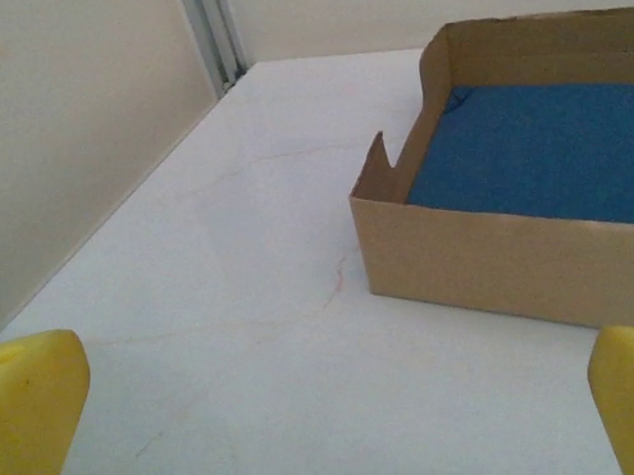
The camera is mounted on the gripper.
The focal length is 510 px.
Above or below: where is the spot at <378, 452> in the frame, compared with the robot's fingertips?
below
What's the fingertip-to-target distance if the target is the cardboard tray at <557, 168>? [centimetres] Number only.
23.1
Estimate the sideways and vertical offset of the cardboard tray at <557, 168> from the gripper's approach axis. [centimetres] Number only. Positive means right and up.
[12.7, -5.1]
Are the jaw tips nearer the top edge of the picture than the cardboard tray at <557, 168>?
no
